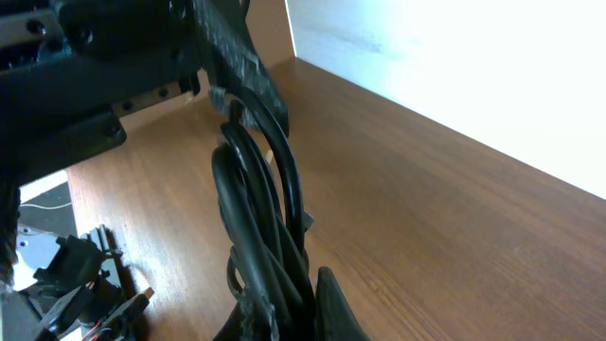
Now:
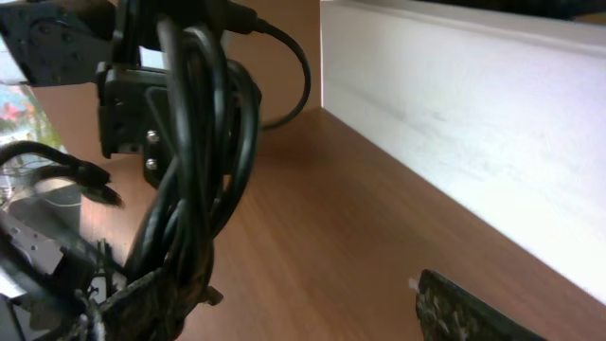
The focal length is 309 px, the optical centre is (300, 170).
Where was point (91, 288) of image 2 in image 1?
[102, 271]
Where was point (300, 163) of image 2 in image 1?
hidden
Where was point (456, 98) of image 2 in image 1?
[430, 16]
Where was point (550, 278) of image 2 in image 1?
[540, 179]
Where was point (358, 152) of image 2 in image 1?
[339, 95]
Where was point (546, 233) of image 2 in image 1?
[533, 137]
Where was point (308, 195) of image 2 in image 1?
[296, 145]
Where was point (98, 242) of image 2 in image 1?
[98, 229]
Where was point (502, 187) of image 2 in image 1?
[486, 100]
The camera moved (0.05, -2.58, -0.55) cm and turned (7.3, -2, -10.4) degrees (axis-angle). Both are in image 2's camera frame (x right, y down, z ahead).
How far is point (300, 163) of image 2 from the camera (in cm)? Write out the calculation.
Same point in image 1: hidden, so can't triangulate
Depth: about 87.8 cm
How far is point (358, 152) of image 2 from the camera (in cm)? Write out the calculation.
Same point in image 1: (339, 95)
Lens distortion: small
With the camera's turn undone = (339, 95) rotated by (-7.3, 2, 10.4) degrees = (358, 144)
Disparity in y = 144 - 152 = -8 px, too small to triangulate
Depth: about 90.9 cm
